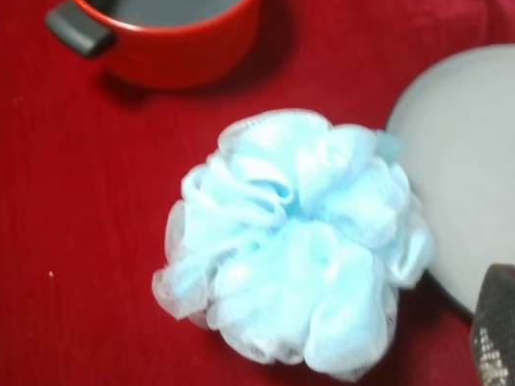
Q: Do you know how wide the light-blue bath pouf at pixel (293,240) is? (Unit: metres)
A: Best guess: 0.134 metres.
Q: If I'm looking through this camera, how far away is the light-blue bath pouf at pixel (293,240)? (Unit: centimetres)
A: Estimated at 28.8 centimetres.
